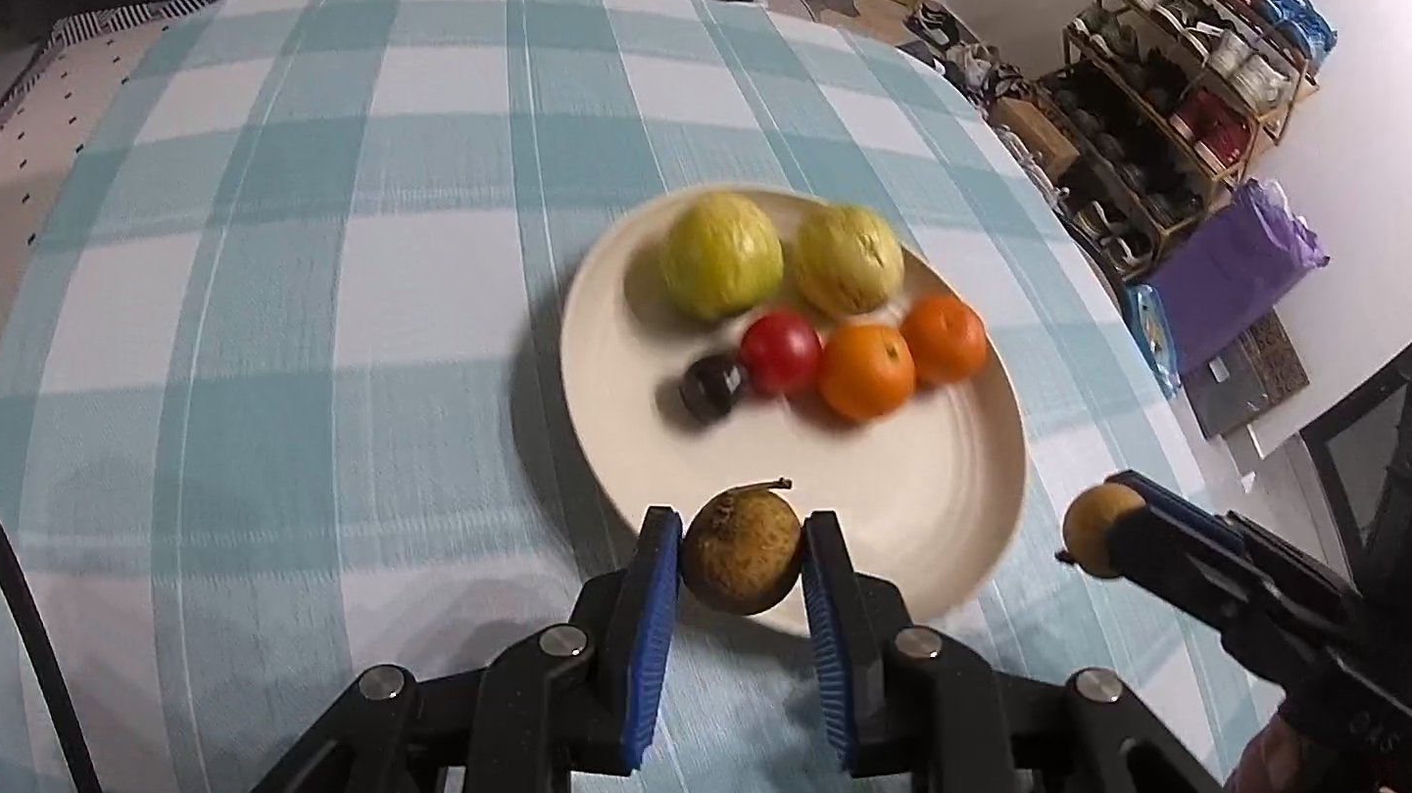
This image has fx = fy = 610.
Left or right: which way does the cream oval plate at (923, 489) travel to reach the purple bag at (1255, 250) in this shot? Right
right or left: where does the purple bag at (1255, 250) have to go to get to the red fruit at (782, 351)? Left
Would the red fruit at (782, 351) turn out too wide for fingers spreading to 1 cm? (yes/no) Yes
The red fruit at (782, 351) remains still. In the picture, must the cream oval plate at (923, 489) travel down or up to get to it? Up
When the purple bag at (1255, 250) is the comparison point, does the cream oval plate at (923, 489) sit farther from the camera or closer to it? Closer
